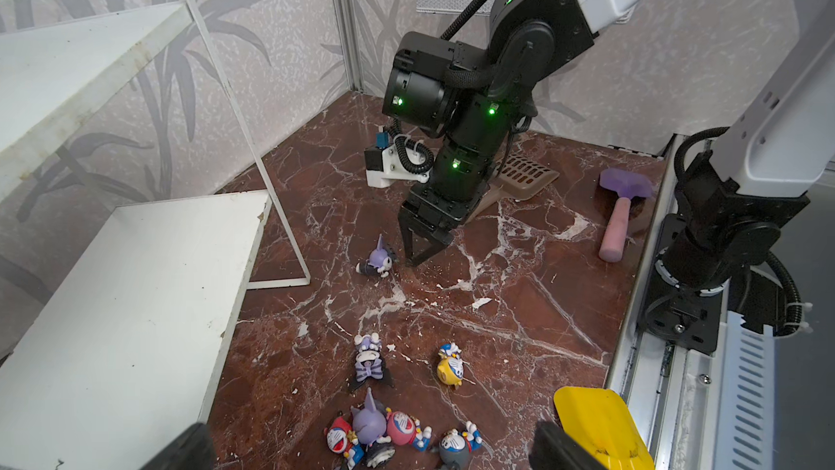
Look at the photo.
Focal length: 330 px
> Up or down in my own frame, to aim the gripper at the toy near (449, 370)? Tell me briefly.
You'd move down.
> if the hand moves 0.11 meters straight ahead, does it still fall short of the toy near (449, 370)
Yes
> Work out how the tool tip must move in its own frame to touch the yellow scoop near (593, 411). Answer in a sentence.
It's 0.225 meters right, 0.191 meters down and 0.165 meters forward in the gripper's frame.
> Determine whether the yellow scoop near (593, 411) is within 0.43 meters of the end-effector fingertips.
Yes
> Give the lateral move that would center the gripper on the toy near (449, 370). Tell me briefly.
0.089 meters right, approximately.
